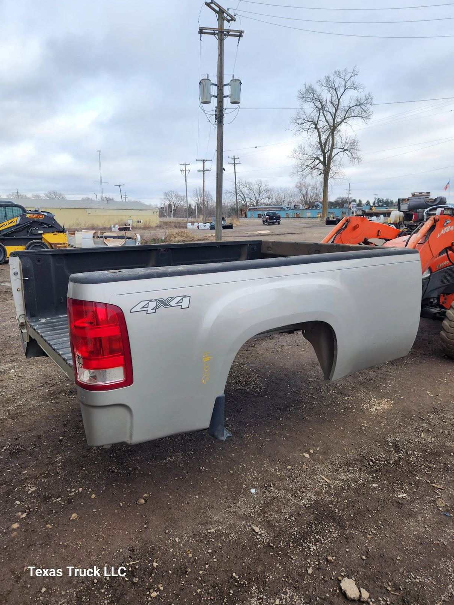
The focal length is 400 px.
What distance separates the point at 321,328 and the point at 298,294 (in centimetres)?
52

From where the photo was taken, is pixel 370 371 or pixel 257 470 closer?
pixel 257 470

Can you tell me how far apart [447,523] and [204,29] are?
783 inches

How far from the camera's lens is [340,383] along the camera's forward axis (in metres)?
4.45

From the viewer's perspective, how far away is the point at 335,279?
2.83m

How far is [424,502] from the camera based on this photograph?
2604 millimetres

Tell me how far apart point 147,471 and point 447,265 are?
4629 millimetres

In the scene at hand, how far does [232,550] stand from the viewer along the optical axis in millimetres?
2238

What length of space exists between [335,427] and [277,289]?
1652 millimetres

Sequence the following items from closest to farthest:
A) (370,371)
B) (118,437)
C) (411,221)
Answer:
(118,437), (370,371), (411,221)

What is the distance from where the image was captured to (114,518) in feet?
8.10

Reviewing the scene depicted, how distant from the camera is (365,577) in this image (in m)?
2.06

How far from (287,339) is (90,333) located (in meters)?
4.41

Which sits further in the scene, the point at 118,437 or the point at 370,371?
the point at 370,371

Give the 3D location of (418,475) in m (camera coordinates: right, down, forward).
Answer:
(1.36, 1.23, 2.87)

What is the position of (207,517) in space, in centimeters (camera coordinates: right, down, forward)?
(-12, 132, 249)

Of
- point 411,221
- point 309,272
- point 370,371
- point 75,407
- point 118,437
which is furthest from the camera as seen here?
point 411,221

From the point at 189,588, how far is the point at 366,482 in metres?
1.41

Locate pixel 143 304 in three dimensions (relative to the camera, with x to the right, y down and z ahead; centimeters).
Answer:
(-42, 1, 206)

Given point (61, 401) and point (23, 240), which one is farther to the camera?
point (23, 240)

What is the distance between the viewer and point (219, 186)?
17413mm

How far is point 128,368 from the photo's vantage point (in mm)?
2061

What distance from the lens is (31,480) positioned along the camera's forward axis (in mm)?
2805
